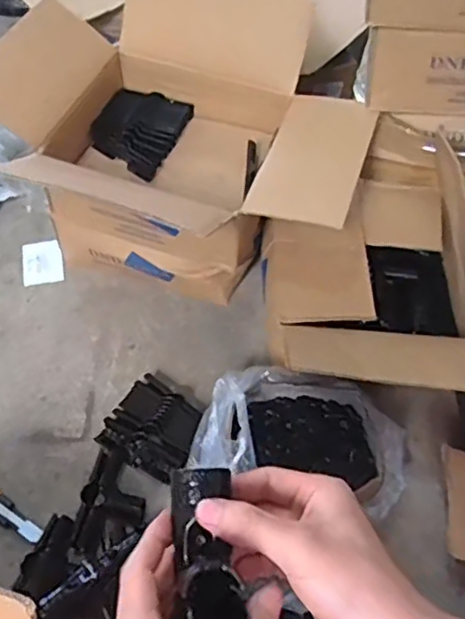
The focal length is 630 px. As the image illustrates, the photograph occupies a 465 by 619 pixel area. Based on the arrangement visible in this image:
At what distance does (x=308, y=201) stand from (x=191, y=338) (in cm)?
30.8

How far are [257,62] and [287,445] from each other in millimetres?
576

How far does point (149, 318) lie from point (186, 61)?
16.53 inches

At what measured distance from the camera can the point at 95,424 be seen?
2.999 feet

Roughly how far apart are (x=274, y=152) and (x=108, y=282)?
375 mm

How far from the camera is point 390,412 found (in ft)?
2.942

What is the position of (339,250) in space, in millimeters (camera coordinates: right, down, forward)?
(160, -88, 940)

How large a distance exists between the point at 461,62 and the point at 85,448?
73.8 cm

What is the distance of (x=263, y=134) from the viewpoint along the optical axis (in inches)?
39.42

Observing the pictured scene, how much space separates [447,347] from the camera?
32.05 inches

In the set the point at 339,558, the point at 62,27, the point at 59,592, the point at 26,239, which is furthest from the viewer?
the point at 26,239

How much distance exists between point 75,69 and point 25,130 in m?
0.138

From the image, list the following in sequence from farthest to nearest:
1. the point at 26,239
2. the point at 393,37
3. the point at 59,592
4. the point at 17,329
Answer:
the point at 26,239 → the point at 17,329 → the point at 393,37 → the point at 59,592

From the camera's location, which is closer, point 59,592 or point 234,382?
point 59,592

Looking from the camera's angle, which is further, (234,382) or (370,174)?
(370,174)

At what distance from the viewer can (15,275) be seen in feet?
3.543

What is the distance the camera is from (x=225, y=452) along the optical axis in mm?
786

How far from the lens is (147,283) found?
42.08 inches

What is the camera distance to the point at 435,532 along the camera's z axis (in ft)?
2.716

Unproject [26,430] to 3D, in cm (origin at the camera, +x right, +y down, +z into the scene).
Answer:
(-29.8, 17.5, 91.7)

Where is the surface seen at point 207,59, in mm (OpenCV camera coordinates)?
(-40, -398, 989)

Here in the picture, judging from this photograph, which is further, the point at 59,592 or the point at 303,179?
the point at 303,179

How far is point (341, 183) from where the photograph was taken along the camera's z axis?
810 millimetres
